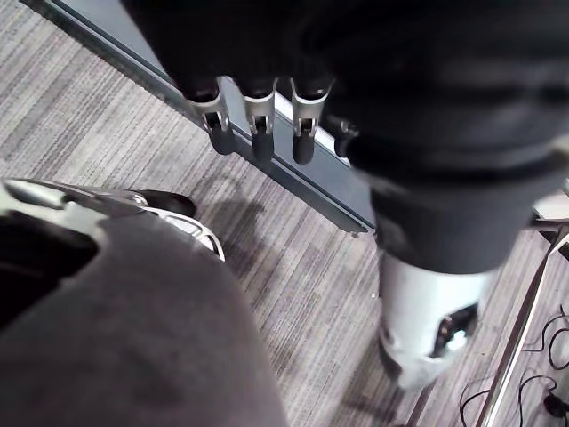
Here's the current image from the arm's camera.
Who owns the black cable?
Can't tell from the photo.
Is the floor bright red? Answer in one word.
No
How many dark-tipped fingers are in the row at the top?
There are three dark-tipped fingers in the row.
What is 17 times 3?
It's 51.
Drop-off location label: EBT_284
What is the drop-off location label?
The drop-off location label is EBT_284.
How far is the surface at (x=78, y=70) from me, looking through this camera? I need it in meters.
The surface at (x=78, y=70) sits about 0.488 metres away.
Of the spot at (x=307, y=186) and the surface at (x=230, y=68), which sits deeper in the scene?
The spot at (x=307, y=186) lies farther out.
